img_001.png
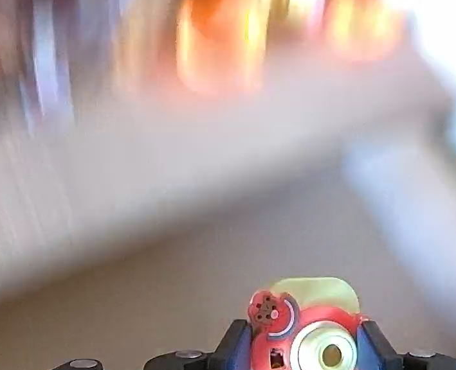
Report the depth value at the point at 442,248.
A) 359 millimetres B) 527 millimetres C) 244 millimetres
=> A
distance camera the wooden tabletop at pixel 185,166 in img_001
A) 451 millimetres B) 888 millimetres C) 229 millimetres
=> C
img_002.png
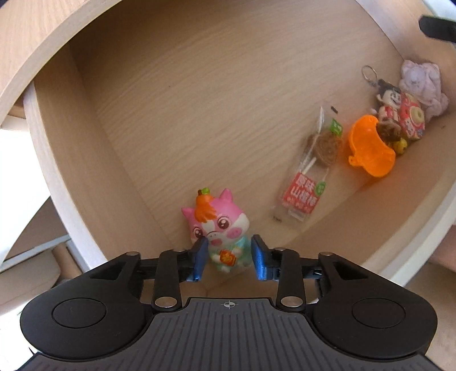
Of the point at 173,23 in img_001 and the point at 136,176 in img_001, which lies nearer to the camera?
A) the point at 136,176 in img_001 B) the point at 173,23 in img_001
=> A
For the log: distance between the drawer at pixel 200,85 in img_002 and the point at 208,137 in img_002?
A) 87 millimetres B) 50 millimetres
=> B
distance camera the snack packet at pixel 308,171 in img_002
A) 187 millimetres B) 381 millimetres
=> A
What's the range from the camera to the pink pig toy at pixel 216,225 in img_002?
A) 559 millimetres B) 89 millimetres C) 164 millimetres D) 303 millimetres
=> C
